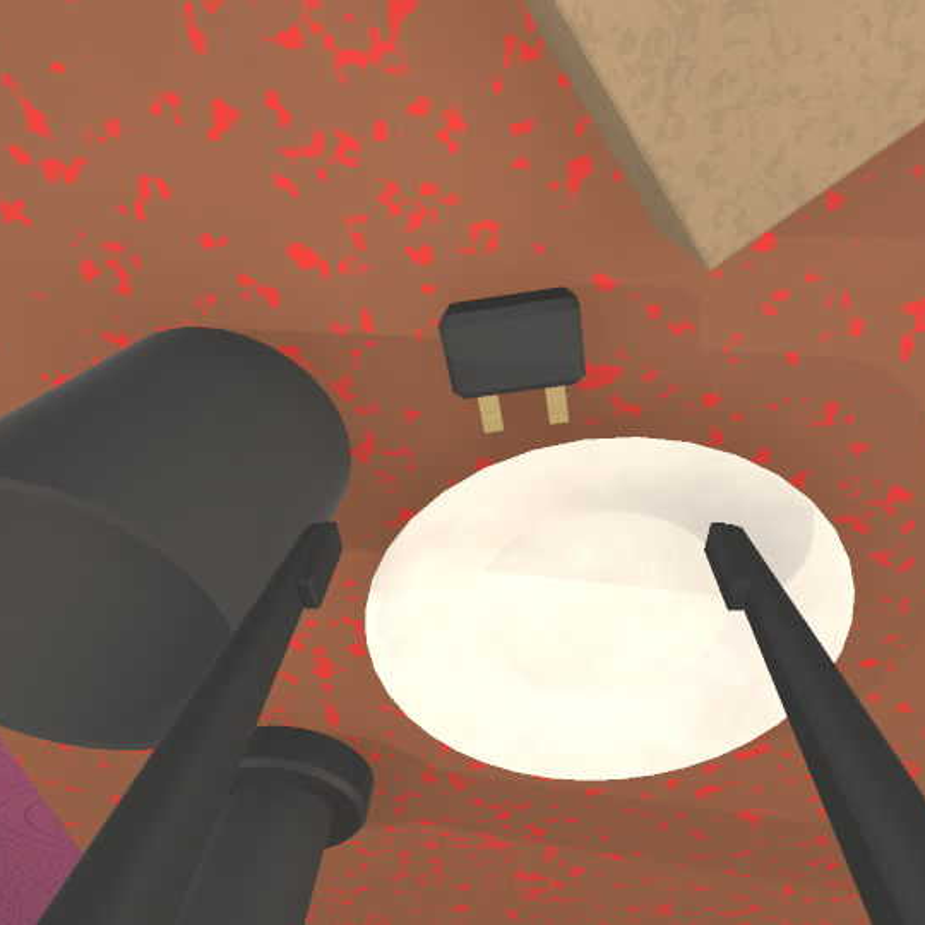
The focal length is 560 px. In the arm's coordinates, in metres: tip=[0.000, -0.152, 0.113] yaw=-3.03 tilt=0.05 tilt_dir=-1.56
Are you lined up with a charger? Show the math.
Charger: at (514, 350)
Going straight down, the gripper lands at: (521, 367)
Error right in the image ≈ -0.001 m
Error up in the image ≈ 0.005 m
Image right, in the arm's axes = (cos(yaw), sin(yaw)) = (cos(-3.03), sin(-3.03)) = (-0.994, -0.111)
Image up, in the arm's axes = (-sin(yaw), cos(yaw)) = (0.111, -0.994)
Move = error right × image right + error up × image up = -0.001 × (-0.994, -0.111) + 0.005 × (0.111, -0.994) = (0.002, -0.005) m
Goal = tip + move = (0.000, -0.152) + (0.002, -0.005) = (0.002, -0.157) m
Length of the move = √(0.002² + (-0.005)²) = 0.005 m
Lined up (within 0.02 m)? 0.005 < 0.02, so yes
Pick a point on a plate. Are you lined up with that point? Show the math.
Plate: at (596, 608)
Going straight down, the gripper lands at: (521, 367)
Error right in the image ≈ 0.032 m
Error up in the image ≈ -0.115 m
Image right, in the arm's axes = (cos(yaw), sin(yaw)) = (cos(-3.03), sin(-3.03)) = (-0.994, -0.111)
Image up, in the arm's axes = (-sin(yaw), cos(yaw)) = (0.111, -0.994)
Move = error right × image right + error up × image up = 0.032 × (-0.994, -0.111) + (-0.115) × (0.111, -0.994) = (-0.045, 0.111) m
Goal = tip + move = (0.000, -0.152) + (-0.045, 0.111) = (-0.045, -0.041) m
Length of the move = √((-0.045)² + 0.111²) = 0.120 m
Lined up (within 0.02 m)? 0.120 ≥ 0.02, so no
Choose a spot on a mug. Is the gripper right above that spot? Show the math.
Mug: at (79, 584)
Going straight down, the gripper lands at: (521, 367)
Error right in the image ≈ -0.139 m
Error up in the image ≈ -0.060 m
Image right, in the arm's axes = (cos(yaw), sin(yaw)) = (cos(-3.03), sin(-3.03)) = (-0.994, -0.111)
Image up, in the arm's axes = (-sin(yaw), cos(yaw)) = (0.111, -0.994)
Move = error right × image right + error up × image up = -0.139 × (-0.994, -0.111) + (-0.060) × (0.111, -0.994) = (0.132, 0.075) m
Goal = tip + move = (0.000, -0.152) + (0.132, 0.075) = (0.132, -0.077) m
Length of the move = √(0.132² + 0.075²) = 0.152 m
Lined up (within 0.02 m)? 0.152 ≥ 0.02, so no
